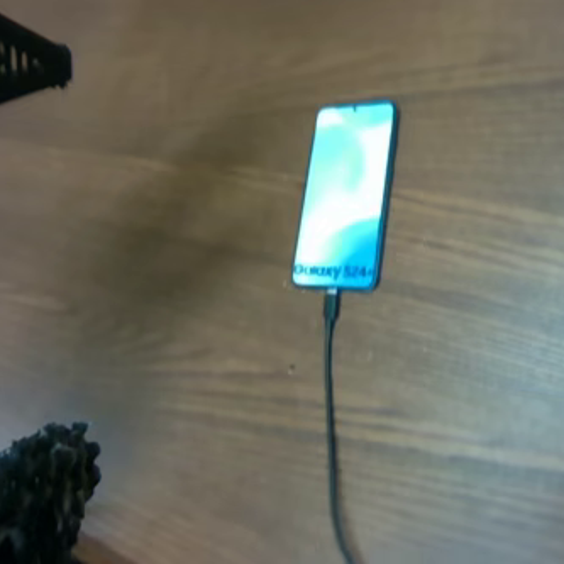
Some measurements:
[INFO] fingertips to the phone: 0.38 m
